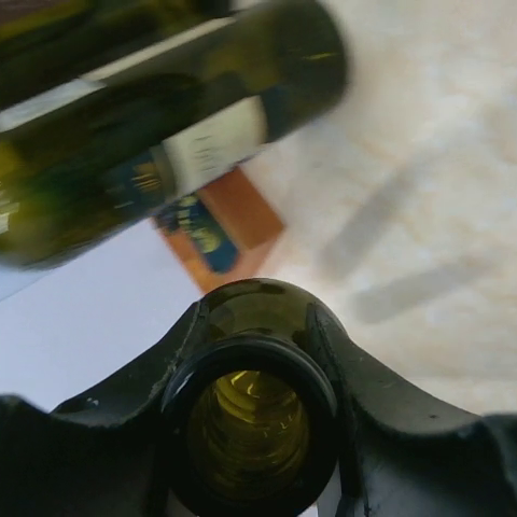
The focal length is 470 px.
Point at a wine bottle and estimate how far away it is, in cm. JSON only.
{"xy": [58, 180], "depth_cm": 19.5}
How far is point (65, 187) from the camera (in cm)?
19.6
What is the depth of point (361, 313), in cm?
41.1
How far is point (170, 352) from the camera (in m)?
0.10
